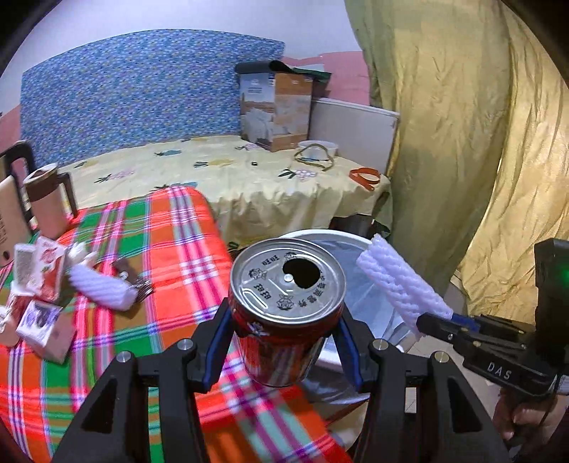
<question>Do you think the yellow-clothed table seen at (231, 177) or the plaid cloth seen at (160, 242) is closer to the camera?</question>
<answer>plaid cloth</answer>
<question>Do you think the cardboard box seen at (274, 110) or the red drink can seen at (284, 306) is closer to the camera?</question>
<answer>red drink can</answer>
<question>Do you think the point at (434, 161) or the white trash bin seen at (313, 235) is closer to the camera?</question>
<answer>white trash bin seen at (313, 235)</answer>
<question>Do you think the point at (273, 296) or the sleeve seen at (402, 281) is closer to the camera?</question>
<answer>point at (273, 296)</answer>
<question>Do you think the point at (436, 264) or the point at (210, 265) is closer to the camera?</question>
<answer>point at (210, 265)</answer>
